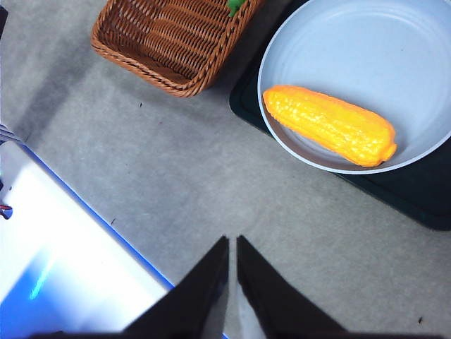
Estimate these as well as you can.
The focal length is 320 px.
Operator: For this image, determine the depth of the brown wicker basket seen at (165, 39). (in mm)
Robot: The camera is 430 mm from the brown wicker basket seen at (165, 39).
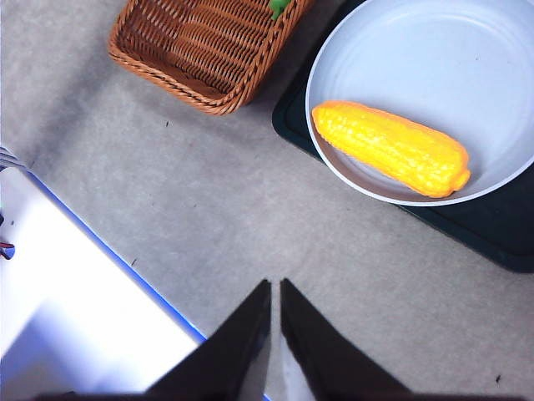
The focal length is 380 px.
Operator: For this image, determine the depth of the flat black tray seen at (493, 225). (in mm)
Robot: The camera is 291 mm from the flat black tray seen at (493, 225).
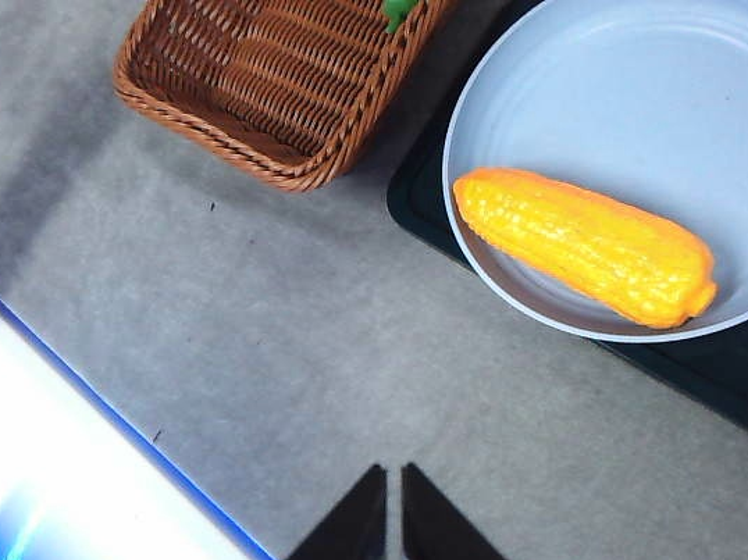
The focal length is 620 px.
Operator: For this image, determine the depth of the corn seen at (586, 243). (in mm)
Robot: The camera is 292 mm from the corn seen at (586, 243).
